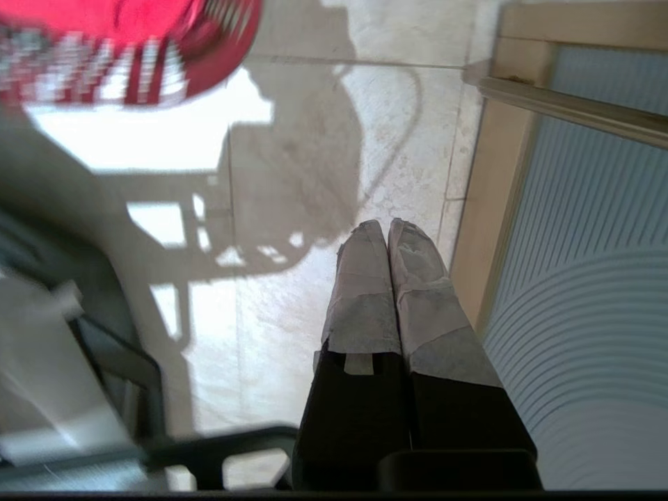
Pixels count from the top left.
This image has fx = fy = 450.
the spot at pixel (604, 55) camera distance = 47.6 cm.
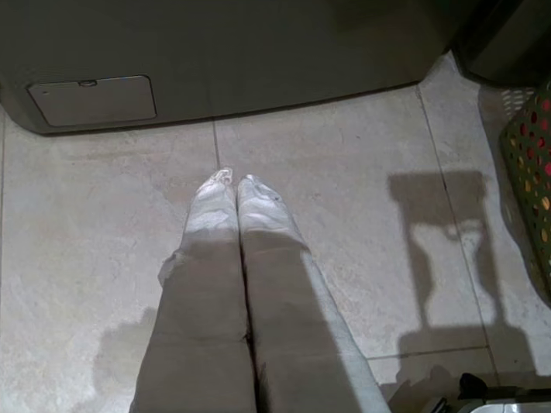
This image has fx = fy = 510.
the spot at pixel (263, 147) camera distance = 83.2 cm.
